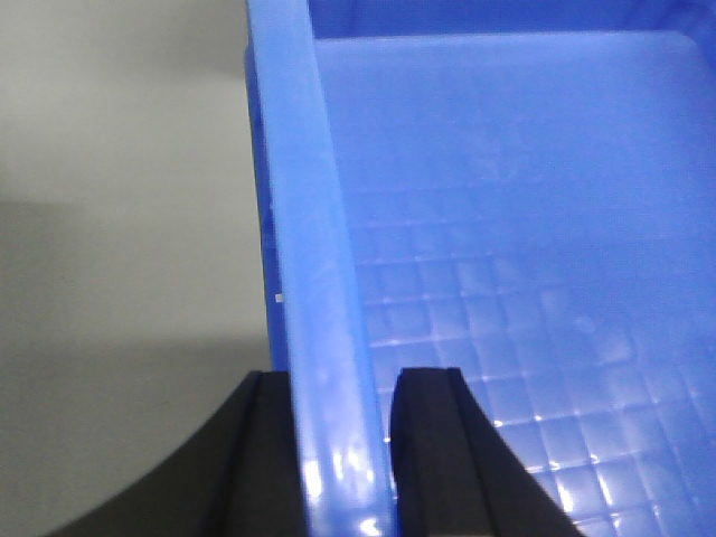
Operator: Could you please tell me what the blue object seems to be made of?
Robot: It seems to be made of smooth, shiny plastic.
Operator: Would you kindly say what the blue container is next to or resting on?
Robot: The blue container appears to be resting on a plain greyish-beige surface.
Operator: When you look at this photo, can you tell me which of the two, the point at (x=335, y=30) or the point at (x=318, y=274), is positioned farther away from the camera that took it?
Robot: point at (x=335, y=30)
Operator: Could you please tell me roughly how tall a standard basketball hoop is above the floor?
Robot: About 3 metres (10 feet).
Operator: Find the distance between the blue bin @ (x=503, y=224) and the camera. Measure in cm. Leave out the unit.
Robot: 29.8
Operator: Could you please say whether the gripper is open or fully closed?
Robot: The gripper is at least partly open, with its black fingers apart on either side of the rim.
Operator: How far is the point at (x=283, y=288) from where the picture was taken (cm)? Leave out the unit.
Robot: 9.8
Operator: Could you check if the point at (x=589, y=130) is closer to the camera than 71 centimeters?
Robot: Yes
